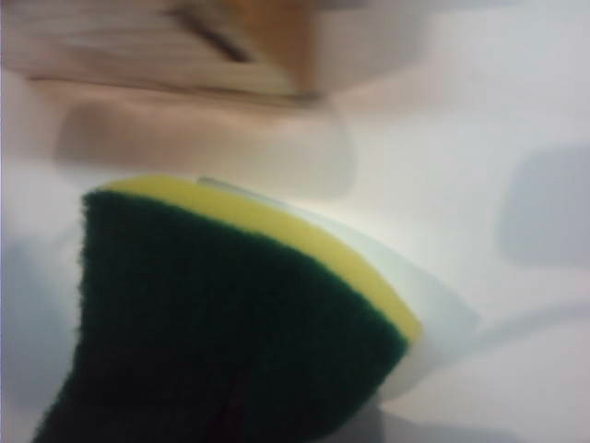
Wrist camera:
Give me the range from the camera to the spot at (323, 145).
a) 9.9cm
b) 5.1cm
a) 9.9cm
Distance of the sponge located at (230, 315) from the lens?
a) 8.0cm
b) 5.0cm
a) 8.0cm
the depth at the spot at (300, 125)?
a) 5.2cm
b) 38.1cm
c) 10.1cm
d) 19.6cm
c) 10.1cm
